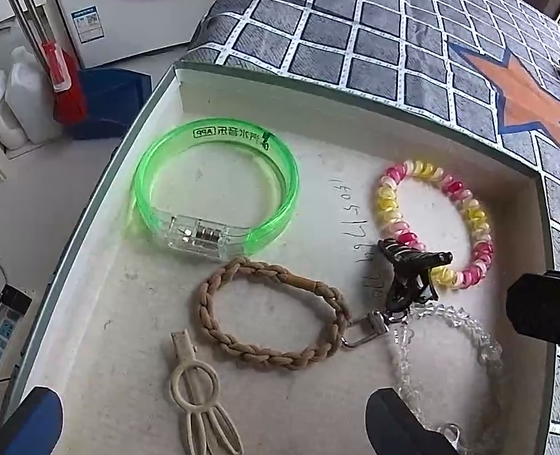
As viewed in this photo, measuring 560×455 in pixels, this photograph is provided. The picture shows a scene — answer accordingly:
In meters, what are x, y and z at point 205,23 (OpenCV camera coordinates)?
(-0.047, -0.151, 0.250)

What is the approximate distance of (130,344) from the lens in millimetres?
146

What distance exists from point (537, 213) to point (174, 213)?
0.19m

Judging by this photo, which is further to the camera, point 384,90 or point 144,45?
point 144,45

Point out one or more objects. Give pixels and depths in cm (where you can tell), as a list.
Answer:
- clear crystal chain (452, 362)
- green bangle (216, 188)
- beige hair clip (203, 408): 13.3 cm
- braided tan bracelet (272, 321)
- pink-yellow bead bracelet (436, 222)

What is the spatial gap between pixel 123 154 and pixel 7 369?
706 millimetres

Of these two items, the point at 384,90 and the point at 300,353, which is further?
the point at 384,90

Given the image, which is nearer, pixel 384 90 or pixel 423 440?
pixel 423 440

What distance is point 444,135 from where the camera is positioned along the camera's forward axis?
0.19 meters

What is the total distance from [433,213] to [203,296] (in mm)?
126

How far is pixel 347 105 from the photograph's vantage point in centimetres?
18.8

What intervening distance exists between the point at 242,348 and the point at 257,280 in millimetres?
31

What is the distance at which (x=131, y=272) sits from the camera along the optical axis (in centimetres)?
16.1

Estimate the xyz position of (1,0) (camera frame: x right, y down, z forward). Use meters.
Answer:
(-0.636, -0.606, 0.638)

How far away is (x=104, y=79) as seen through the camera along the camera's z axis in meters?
0.90

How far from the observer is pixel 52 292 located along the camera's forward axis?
12.3 cm

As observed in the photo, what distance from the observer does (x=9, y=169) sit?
81.9 cm

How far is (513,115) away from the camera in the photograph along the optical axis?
259 mm
